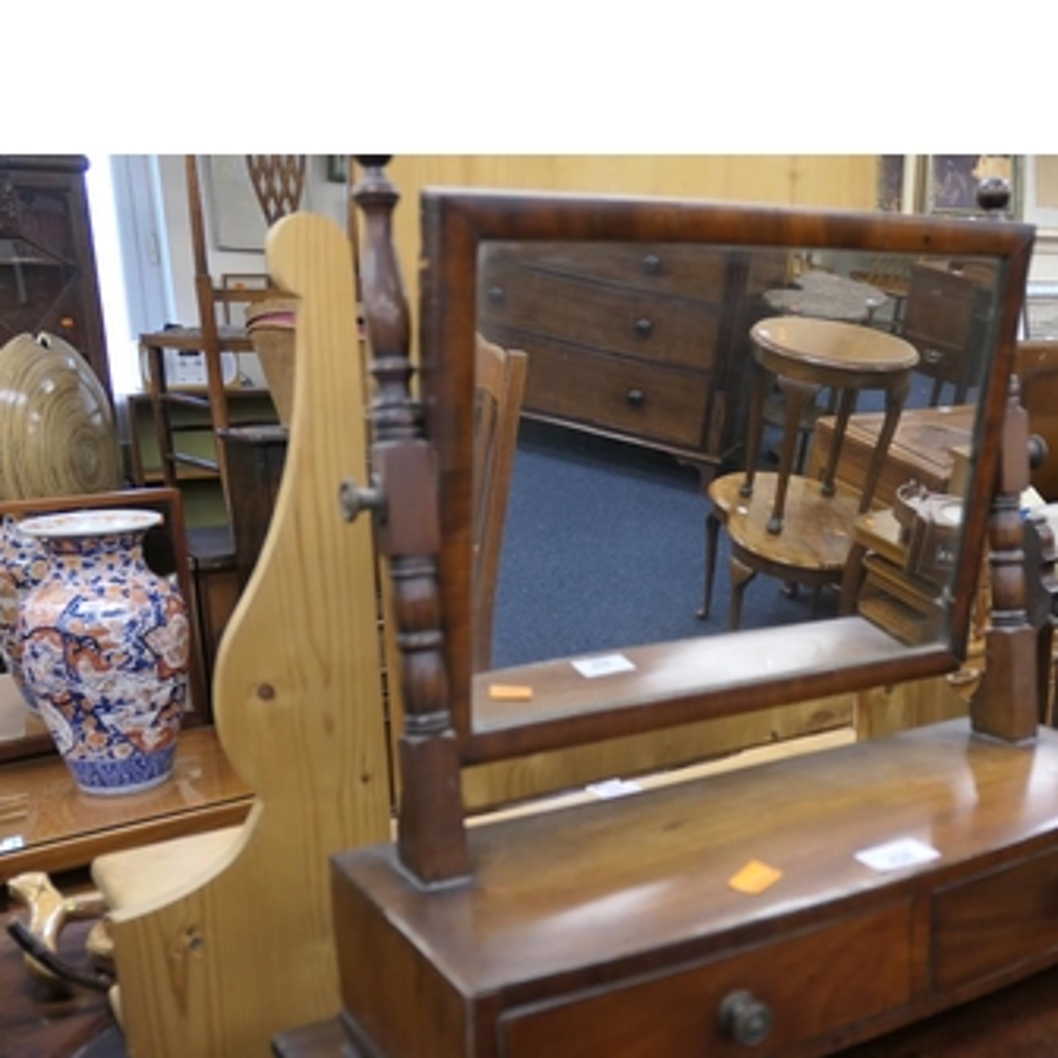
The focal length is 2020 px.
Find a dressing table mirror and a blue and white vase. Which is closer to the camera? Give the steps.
Dressing table mirror: at (741, 858), depth: about 113.8 cm
Blue and white vase: at (105, 650), depth: about 202.8 cm
Depths: 113.8 < 202.8
Answer: dressing table mirror
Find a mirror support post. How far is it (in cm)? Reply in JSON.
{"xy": [407, 552], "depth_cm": 106.7}
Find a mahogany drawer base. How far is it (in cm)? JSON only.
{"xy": [732, 955], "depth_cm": 106.8}
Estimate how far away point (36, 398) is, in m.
2.310
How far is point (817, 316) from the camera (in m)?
1.226
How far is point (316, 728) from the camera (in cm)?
120.8
